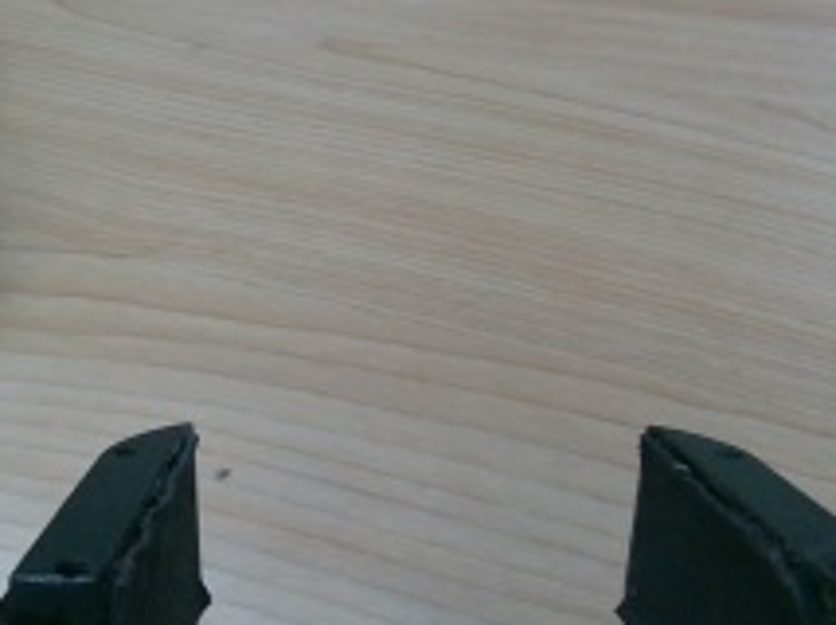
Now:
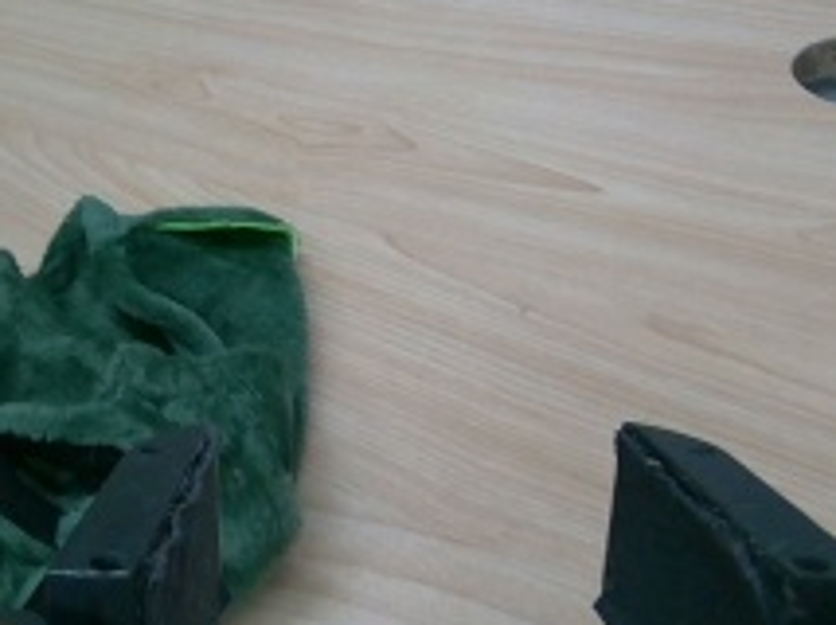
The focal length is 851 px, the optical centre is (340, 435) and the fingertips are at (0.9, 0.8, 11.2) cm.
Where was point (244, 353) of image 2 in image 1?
out of view
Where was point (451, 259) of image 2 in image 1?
[124, 14]
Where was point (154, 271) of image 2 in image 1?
out of view
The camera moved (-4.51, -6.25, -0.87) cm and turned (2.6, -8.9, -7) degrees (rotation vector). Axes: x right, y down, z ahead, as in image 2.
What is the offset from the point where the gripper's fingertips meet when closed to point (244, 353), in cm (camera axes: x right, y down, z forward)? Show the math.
Same point in image 1: out of view, so can't triangulate
Depth by eye ≈ 21.5 cm
Right of the camera = (x - centre x) × depth / focal length = (244 - 340) × 21.5 / 851 = -2.4 cm
Down from the camera = (y - centre y) × depth / focal length = (353 - 435) × 21.5 / 851 = -2.1 cm
Offset = (right, down, depth) - fingertips = (-2.4, -2.1, 21.5) - (0.9, 0.8, 11.2) = (-3.3, -2.9, 10.3) cm
If I closed now, would that point be between the fingertips? no
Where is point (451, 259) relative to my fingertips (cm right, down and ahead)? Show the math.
Same point in image 1: (124, 14)
Lens distortion: small
With the camera's turn undone = (124, 14) rotated by (-2.6, 8.9, 7) degrees = (311, 55)
Disparity in y = 55 - 259 = -204 px
Pixels from centre = 55 - 435 = -380 px
Depth = (focal length × move down - pixels from centre × move ahead) / disparity = (851 × (-6.25) - (-380) × (-0.87)) / (-204) = (-5318.75 - 330.6) / (-204) = -5649.35 / (-204) = 27.7 cm
Right of the camera = (x - centre x) × depth / focal length = (451 - 340) × 27.7 / 851 = 3.6 cm
Down from the camera = (y - centre y) × depth / focal length = (259 - 435) × 27.7 / 851 = -5.7 cm
Offset = (right, down, depth) - fingertips = (3.6, -5.7, 27.7) - (0.9, 0.8, 11.2) = (2.7, -6.5, 16.5) cm
If I closed now, would that point be between the fingertips? no
